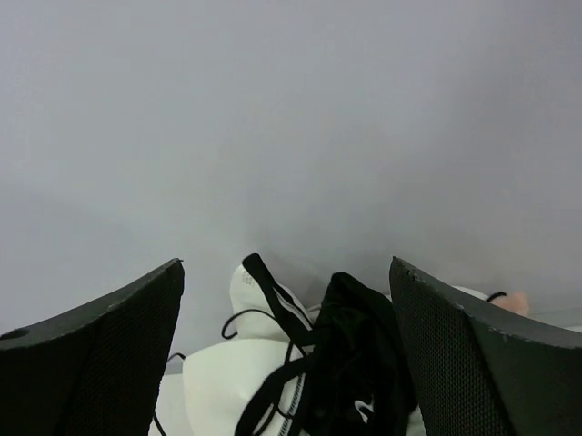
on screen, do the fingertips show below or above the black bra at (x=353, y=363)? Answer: above
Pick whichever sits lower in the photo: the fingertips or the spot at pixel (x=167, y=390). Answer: the spot at pixel (x=167, y=390)
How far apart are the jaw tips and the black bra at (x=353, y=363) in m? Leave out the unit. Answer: 0.204
